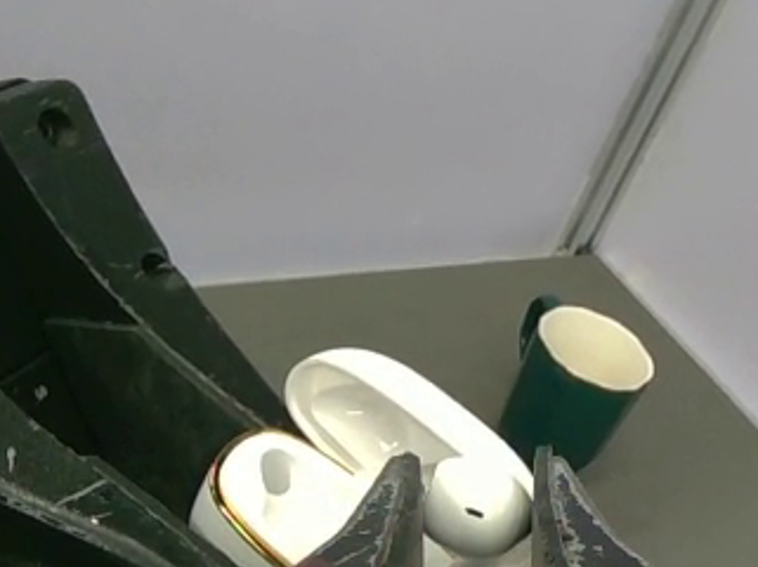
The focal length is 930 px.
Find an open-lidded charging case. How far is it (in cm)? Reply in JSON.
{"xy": [279, 497], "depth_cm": 15.6}
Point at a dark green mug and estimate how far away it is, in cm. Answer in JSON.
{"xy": [584, 367], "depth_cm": 63.7}
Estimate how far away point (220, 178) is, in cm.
70.2
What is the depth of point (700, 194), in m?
0.896
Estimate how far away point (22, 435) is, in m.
0.150
